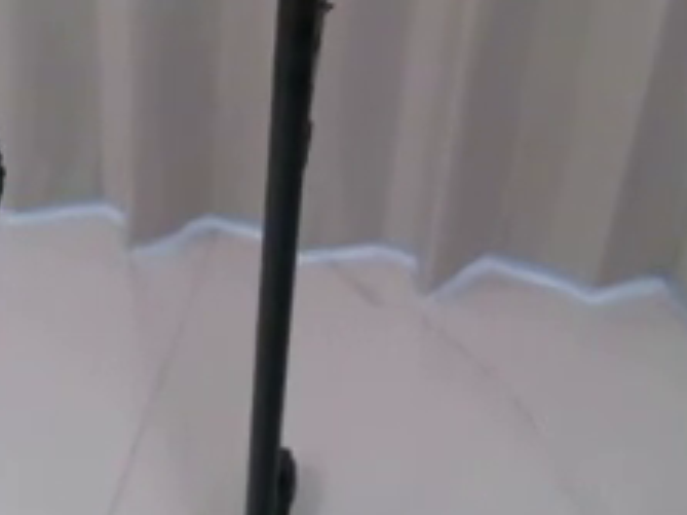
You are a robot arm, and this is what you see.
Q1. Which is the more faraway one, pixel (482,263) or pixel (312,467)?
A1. pixel (482,263)

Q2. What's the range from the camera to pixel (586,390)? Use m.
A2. 1.27

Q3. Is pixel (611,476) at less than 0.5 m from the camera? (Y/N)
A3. N

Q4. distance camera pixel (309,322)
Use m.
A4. 1.31

